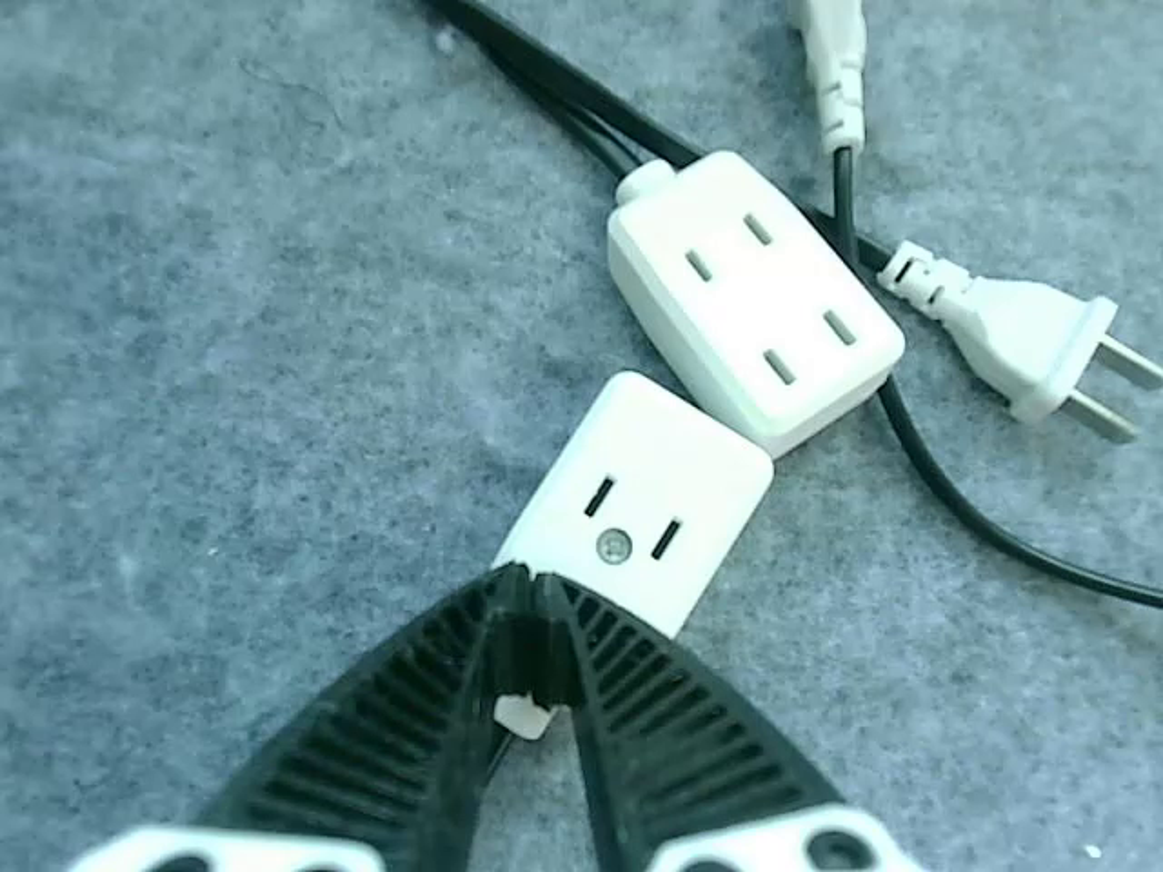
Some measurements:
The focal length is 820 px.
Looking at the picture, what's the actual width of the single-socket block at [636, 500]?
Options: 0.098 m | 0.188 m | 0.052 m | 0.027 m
0.027 m
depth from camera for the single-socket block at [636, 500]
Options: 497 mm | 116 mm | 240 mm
116 mm
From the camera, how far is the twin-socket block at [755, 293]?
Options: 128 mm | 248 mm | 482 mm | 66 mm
128 mm
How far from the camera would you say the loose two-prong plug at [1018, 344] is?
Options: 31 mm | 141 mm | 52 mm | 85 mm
141 mm
